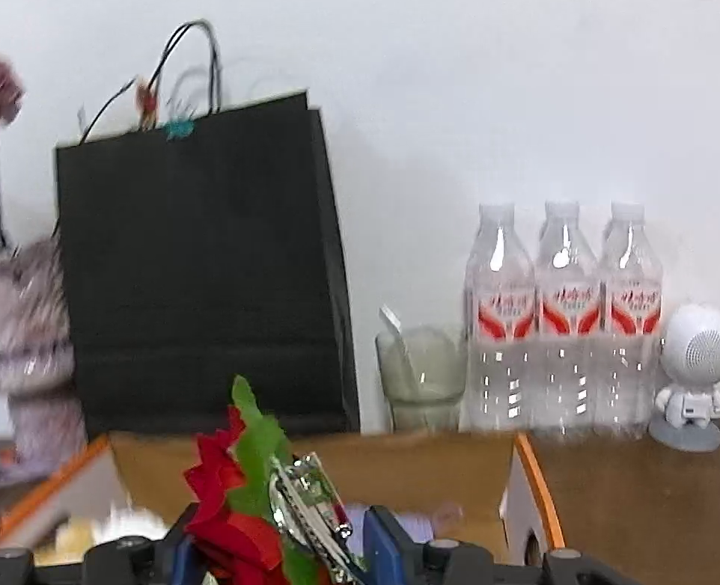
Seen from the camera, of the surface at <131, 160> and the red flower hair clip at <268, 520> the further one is the surface at <131, 160>.
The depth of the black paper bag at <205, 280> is 18.0 inches.
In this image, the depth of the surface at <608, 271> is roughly 19.1 inches.
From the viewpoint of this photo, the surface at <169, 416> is 18.8 inches away.
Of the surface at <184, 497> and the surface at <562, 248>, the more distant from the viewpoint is the surface at <562, 248>.
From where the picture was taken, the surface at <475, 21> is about 19.5 inches away.
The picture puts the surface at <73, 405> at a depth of 20.9 inches.
